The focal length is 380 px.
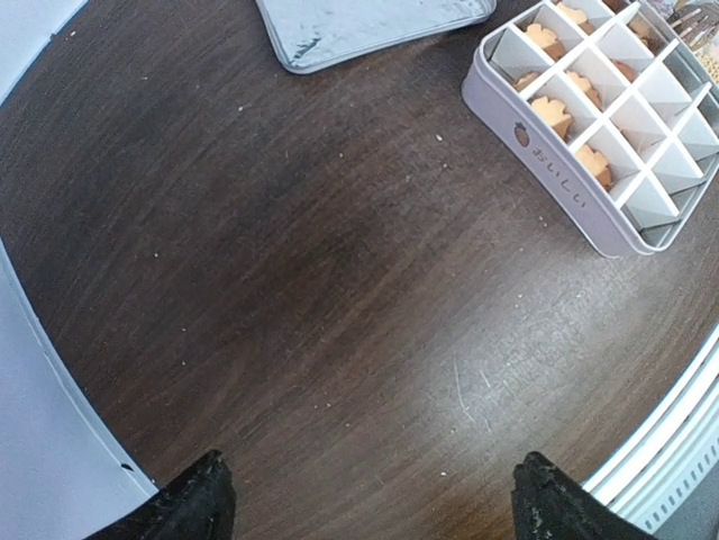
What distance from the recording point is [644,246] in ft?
0.64

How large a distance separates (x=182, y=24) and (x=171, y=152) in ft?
0.44

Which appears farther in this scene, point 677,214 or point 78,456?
point 78,456

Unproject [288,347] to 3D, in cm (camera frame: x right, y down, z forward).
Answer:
(-5.7, 4.6, 25.9)

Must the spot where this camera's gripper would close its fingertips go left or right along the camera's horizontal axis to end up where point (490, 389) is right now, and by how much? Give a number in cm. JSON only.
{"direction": "right", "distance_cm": 8.6}

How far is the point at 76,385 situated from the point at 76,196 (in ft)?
0.56

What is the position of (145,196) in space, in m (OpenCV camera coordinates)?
(-0.179, -0.068, 0.262)

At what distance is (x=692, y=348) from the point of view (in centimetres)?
24.9

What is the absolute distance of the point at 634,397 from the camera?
0.824 feet

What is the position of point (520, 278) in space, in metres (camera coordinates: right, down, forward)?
(0.107, -0.002, 0.254)

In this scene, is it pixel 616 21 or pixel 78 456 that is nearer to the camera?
pixel 616 21

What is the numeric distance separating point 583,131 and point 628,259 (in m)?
0.11

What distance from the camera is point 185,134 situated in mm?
261

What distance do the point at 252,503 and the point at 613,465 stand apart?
30.4cm

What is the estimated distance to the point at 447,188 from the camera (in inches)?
10.07

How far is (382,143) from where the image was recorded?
0.26 metres

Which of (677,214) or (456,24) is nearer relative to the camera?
(677,214)

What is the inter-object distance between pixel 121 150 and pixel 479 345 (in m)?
0.33

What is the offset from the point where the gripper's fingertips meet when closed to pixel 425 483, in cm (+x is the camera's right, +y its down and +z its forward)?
(4.1, 9.9, 16.3)

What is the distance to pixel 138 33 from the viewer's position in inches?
10.40

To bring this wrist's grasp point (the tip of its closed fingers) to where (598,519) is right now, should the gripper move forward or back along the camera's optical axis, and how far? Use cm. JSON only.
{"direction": "back", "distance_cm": 3.7}

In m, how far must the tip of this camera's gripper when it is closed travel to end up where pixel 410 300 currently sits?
0.17

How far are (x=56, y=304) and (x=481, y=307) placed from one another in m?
0.36

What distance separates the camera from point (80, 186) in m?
0.27

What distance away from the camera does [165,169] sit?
0.26 meters
